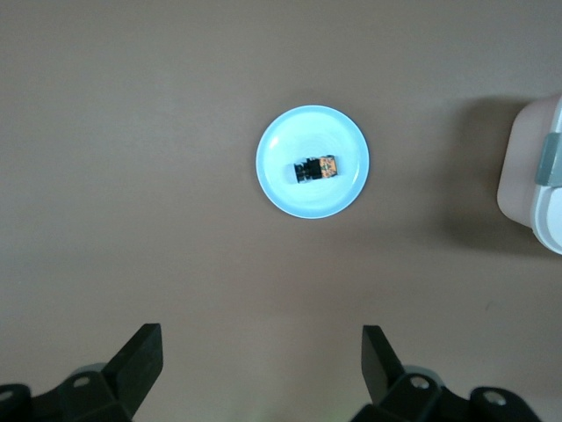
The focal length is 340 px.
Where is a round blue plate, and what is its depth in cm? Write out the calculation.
Position in the image: (290, 198)
Opposite edges: (255, 162), (369, 162)
Apparent size = 369 - 255 = 114 px
Actual size ≈ 18.8 cm
Distance from the camera = focal length · actual size / apparent size = 340 · 18.8 / 114 = 56.1 cm
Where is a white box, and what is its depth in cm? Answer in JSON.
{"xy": [527, 167], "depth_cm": 47.9}
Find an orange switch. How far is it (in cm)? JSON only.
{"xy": [317, 167], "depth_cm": 55.1}
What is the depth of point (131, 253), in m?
0.628
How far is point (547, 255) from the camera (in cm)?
59.0
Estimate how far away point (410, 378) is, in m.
0.109
